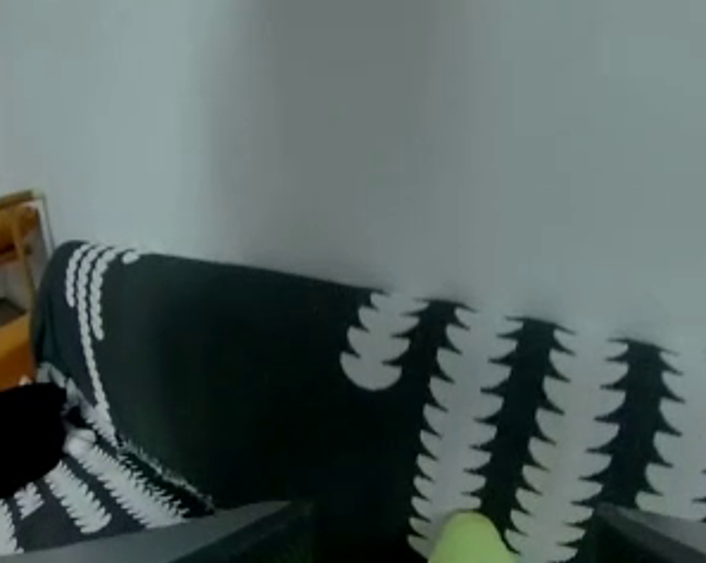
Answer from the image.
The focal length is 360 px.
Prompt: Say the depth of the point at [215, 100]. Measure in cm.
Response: 32.8 cm.

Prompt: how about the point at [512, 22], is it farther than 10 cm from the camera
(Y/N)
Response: Y.

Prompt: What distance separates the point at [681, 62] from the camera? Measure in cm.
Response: 12.5 cm.

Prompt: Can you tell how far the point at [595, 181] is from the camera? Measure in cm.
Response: 17.1 cm.

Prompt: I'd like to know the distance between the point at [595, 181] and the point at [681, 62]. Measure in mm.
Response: 82 mm.

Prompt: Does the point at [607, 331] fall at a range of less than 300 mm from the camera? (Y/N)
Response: Y.

